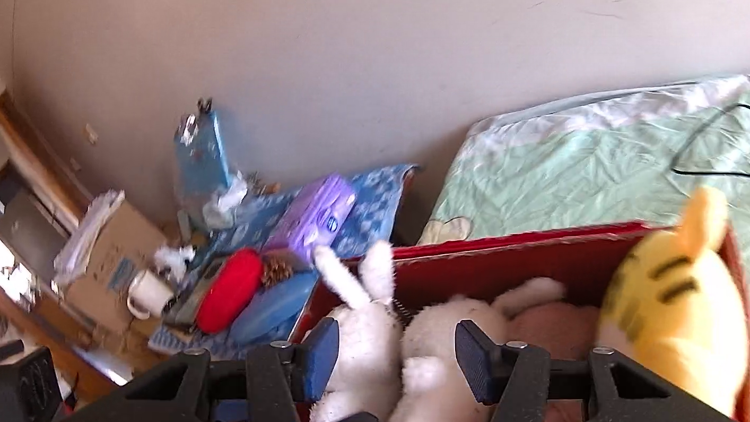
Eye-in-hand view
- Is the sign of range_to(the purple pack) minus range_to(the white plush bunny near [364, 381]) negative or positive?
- Positive.
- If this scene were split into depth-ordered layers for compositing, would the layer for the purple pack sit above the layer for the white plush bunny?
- No.
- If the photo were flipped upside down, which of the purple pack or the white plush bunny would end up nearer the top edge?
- The white plush bunny.
